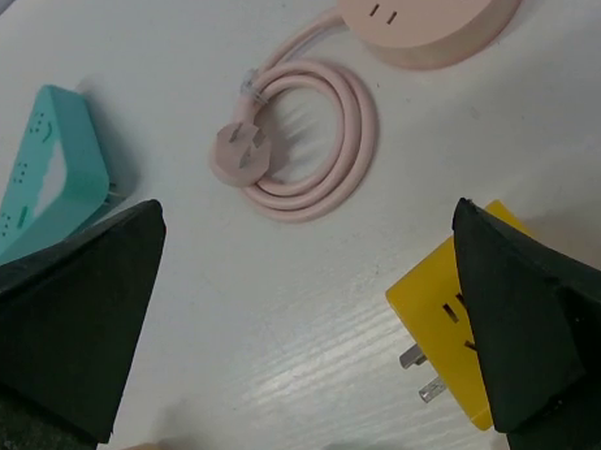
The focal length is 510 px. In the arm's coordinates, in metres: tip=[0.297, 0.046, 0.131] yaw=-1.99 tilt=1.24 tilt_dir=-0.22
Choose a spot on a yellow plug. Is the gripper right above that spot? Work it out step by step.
Yellow plug: pixel (427, 301)
Spot straight below the gripper: (445, 256)
Error right in the image ~ 0.010 m (measured in the arm's xy plane; from this camera angle, the point appears left of the landing spot)
Error up in the image ~ -0.023 m
Image right, in the arm's axes = (cos(yaw), sin(yaw)) = (cos(-1.99), sin(-1.99)) = (-0.407, -0.913)
Image up, in the arm's axes = (-sin(yaw), cos(yaw)) = (0.913, -0.407)
Move = error right * image right + error up * image up = 0.010 * (-0.407, -0.913) + (-0.023) * (0.913, -0.407) = (-0.025, 0.000) m
Target = tip + move = (0.297, 0.046) + (-0.025, 0.000) = (0.272, 0.046) m
Distance to move = sqrt((-0.025)**2 + 0.000**2) = 0.025 m
Lined up (within 0.02 m)? 0.025 >= 0.02, so no
